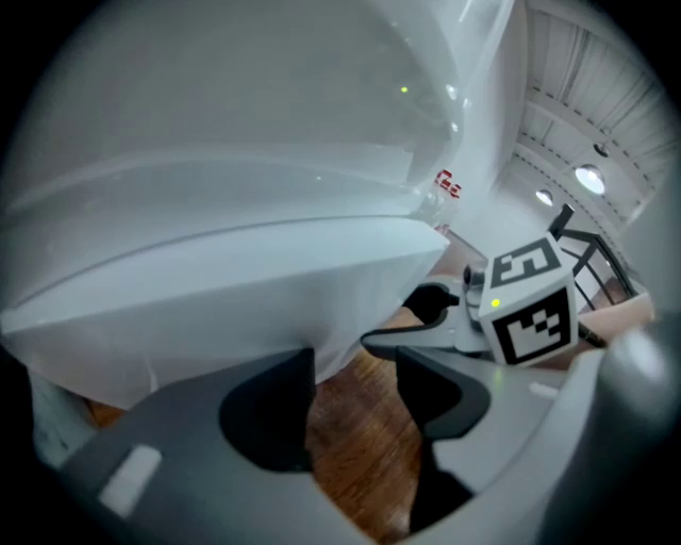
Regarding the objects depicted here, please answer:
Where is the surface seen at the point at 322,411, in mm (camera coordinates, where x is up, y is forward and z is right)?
(-314, 288, -44)

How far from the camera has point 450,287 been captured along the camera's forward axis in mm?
164

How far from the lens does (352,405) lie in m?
0.318

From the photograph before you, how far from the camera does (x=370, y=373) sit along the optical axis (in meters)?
0.389

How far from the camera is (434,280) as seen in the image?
18.4cm

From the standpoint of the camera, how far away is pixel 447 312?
12.8 cm

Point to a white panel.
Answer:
[214, 310]

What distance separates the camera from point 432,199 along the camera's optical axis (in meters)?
0.658

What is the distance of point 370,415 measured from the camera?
12.13 inches

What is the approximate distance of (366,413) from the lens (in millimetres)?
310
